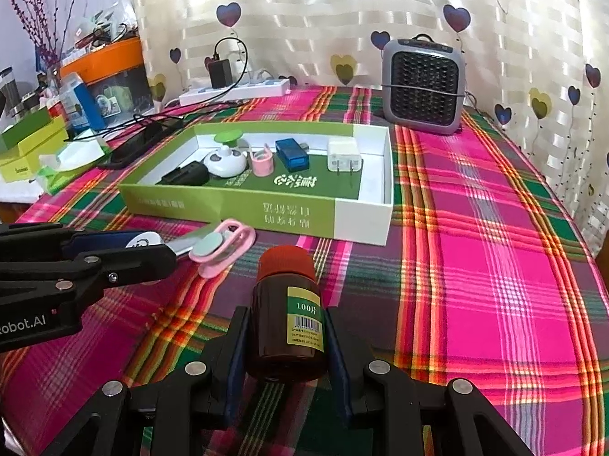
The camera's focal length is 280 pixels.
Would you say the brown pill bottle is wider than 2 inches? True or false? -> false
